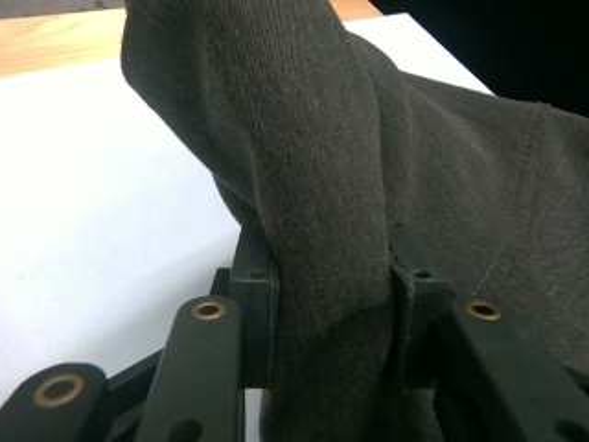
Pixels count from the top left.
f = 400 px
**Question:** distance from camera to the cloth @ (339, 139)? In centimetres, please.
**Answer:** 8.0 centimetres

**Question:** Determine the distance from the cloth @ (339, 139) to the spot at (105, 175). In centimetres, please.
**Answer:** 24.1 centimetres

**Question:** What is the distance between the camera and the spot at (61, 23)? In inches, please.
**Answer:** 14.5 inches

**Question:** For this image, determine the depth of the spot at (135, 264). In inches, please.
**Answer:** 9.7 inches

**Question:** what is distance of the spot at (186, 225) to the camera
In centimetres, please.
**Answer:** 27.4 centimetres

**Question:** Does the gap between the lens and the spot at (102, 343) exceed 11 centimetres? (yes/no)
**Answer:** Yes

